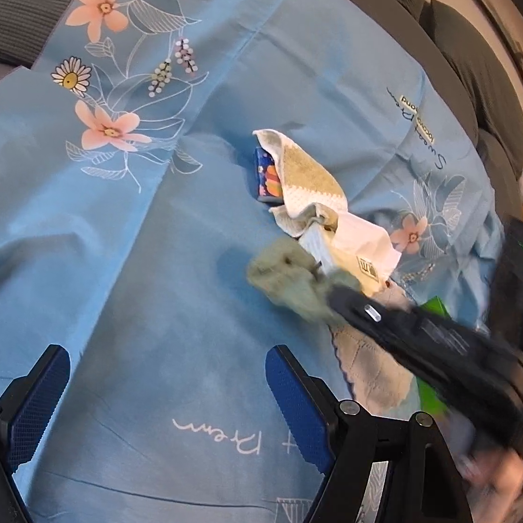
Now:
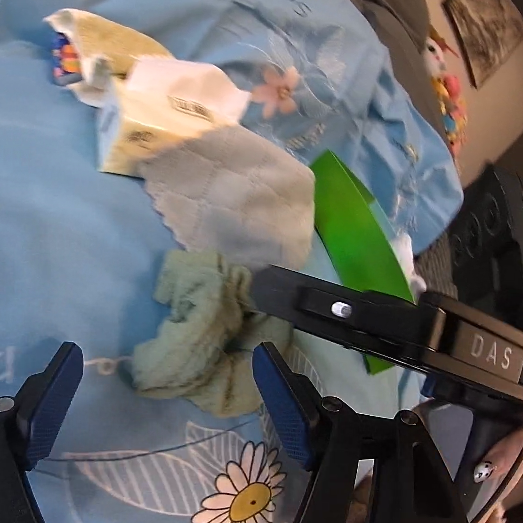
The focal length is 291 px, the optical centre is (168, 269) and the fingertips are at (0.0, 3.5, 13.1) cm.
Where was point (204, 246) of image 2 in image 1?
[356, 375]
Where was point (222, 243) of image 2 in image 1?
[366, 373]
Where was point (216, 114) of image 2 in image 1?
[379, 272]
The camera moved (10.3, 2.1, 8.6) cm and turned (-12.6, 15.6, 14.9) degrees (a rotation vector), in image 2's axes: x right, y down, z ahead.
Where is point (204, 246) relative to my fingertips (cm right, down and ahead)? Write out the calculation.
Match in image 1: (356, 375)
Lens distortion: too large to triangulate
Depth by eye ≈ 19.8 cm
Right of the camera = (x - centre x) * depth / focal length = (204 - 168) * 19.8 / 291 = 2.4 cm
Down from the camera = (y - centre y) * depth / focal length = (246 - 269) * 19.8 / 291 = -1.6 cm
Offset = (right, down, depth) - fingertips = (2.4, -1.6, 19.8) - (0.0, 3.5, 13.1) = (2.4, -5.1, 6.7) cm
Would the fingertips close on that exact spot? no
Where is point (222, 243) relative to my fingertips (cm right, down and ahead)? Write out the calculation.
Match in image 1: (366, 373)
Lens distortion: too large to triangulate
Depth by eye ≈ 19.9 cm
Right of the camera = (x - centre x) * depth / focal length = (222 - 168) * 19.9 / 291 = 3.7 cm
Down from the camera = (y - centre y) * depth / focal length = (243 - 269) * 19.9 / 291 = -1.8 cm
Offset = (right, down, depth) - fingertips = (3.7, -1.8, 19.9) - (0.0, 3.5, 13.1) = (3.7, -5.3, 6.8) cm
Would the fingertips close on that exact spot? no
